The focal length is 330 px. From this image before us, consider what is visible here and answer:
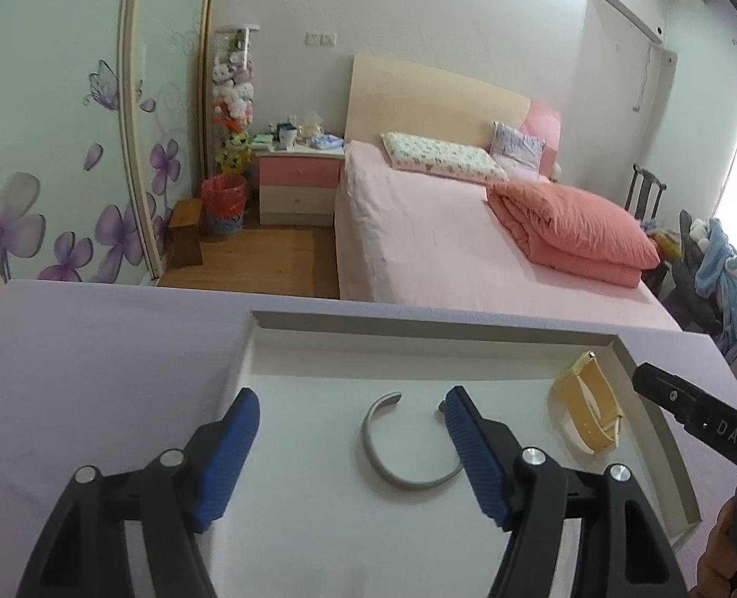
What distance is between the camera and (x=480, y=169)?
1565mm

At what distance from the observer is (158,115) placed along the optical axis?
1.075 metres

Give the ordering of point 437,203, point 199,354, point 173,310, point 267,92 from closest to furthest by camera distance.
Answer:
point 199,354, point 173,310, point 437,203, point 267,92

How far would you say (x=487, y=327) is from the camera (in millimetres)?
229

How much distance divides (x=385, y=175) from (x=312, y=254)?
1.792 feet

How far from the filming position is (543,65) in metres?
1.565

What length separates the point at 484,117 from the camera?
176.6 centimetres

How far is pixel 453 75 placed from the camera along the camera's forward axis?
1597 mm

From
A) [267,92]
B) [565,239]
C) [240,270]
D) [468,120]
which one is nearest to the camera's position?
[565,239]

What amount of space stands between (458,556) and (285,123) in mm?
2081

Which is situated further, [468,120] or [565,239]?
[468,120]

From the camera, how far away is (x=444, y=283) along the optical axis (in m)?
0.862

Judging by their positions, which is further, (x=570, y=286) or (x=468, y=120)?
(x=468, y=120)

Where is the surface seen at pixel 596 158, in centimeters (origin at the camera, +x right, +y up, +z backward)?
(190.3, 118.2, -202.5)

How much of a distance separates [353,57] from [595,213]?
5.068 feet

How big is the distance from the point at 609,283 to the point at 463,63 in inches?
61.11

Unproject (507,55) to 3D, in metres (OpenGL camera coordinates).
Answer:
(0.934, 1.605, -1.540)

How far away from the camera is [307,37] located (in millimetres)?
1416

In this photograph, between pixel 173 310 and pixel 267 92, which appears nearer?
pixel 173 310

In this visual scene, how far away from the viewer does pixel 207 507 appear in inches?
2.30

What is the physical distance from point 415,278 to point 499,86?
1757mm

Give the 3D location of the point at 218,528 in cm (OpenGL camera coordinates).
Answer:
(-7.0, -10.8, -11.2)

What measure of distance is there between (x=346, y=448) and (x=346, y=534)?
51 millimetres
